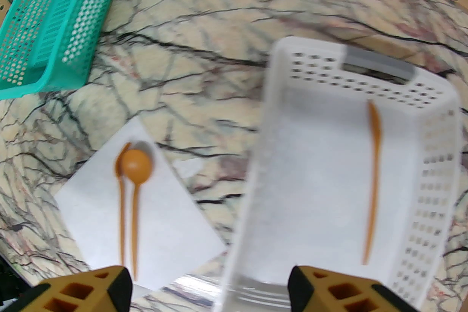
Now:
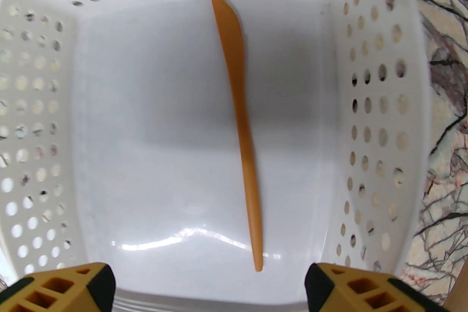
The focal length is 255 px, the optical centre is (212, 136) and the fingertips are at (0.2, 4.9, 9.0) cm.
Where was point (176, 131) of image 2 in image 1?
[340, 174]
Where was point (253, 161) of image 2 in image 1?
[375, 197]
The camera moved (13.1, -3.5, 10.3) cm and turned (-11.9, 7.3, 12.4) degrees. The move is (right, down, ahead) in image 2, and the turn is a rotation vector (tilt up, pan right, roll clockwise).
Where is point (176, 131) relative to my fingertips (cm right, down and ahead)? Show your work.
Match in image 1: (340, 174)
Lens distortion: too large to triangulate
Estimated depth ≈ 16.2 cm
Right of the camera = (x - centre x) · depth / focal length = (176 - 212) · 16.2 / 255 = -2.3 cm
Down from the camera = (y - centre y) · depth / focal length = (131 - 136) · 16.2 / 255 = -0.3 cm
From the fingertips = (right, down, depth) - fingertips = (-2.3, -0.3, 16.2) - (0.2, 4.9, 9.0) = (-2.5, -5.2, 7.2) cm
Between the fingers? no
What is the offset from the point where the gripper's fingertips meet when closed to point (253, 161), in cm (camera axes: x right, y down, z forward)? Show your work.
Match in image 1: (375, 197)
Lens distortion: too large to triangulate
Estimated depth ≈ 15.5 cm
Right of the camera = (x - centre x) · depth / focal length = (253 - 212) · 15.5 / 255 = 2.5 cm
Down from the camera = (y - centre y) · depth / focal length = (161 - 136) · 15.5 / 255 = 1.5 cm
From the fingertips = (right, down, depth) - fingertips = (2.5, 1.5, 15.5) - (0.2, 4.9, 9.0) = (2.3, -3.4, 6.5) cm
Between the fingers? no
